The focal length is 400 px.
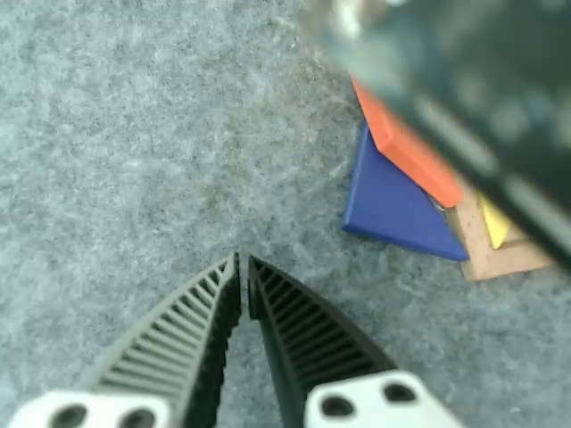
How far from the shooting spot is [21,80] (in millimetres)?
147

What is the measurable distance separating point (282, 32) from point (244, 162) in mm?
55

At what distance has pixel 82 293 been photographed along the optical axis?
0.134 metres

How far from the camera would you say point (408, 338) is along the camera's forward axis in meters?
0.140

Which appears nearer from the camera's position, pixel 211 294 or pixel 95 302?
pixel 211 294

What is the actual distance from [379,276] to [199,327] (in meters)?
0.072

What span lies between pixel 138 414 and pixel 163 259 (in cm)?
7.2

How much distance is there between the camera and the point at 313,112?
0.498ft

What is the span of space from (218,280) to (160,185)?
1.83 inches

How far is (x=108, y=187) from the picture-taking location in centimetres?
14.1

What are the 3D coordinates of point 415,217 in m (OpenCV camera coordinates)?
(0.048, 0.003, 0.141)

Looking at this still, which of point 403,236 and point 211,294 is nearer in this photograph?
point 211,294

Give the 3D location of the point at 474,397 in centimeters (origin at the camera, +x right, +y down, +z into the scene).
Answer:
(6.8, 6.4, 14.0)

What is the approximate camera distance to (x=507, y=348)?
14.4 centimetres

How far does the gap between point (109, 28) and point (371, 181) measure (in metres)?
0.113

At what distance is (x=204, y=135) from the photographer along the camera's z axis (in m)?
0.147

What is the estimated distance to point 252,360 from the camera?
13.3 centimetres

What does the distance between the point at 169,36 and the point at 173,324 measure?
0.362 feet

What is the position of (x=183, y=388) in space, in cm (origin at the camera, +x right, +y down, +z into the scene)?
(-1.8, 3.4, 7.8)

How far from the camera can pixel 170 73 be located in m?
0.151
